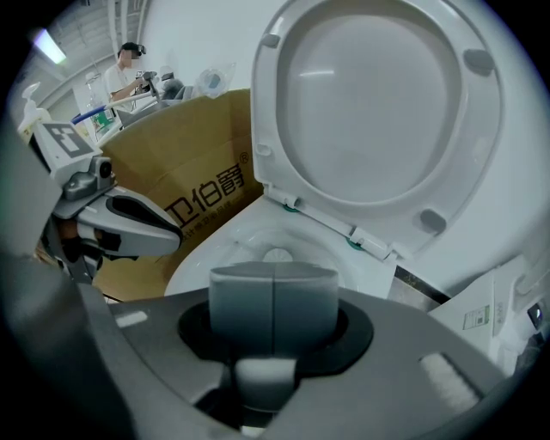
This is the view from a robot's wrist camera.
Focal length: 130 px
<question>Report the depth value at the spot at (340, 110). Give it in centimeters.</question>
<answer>13.5 centimeters.</answer>
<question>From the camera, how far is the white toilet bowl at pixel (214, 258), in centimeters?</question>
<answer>26.9 centimeters.</answer>
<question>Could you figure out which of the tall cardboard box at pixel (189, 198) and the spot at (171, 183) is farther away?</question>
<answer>The tall cardboard box at pixel (189, 198).</answer>
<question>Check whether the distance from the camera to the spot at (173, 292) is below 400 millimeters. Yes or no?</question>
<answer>Yes.</answer>
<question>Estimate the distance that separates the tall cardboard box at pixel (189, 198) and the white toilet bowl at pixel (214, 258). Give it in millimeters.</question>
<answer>164 millimeters.</answer>
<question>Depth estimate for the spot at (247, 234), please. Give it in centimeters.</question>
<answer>30.7 centimeters.</answer>
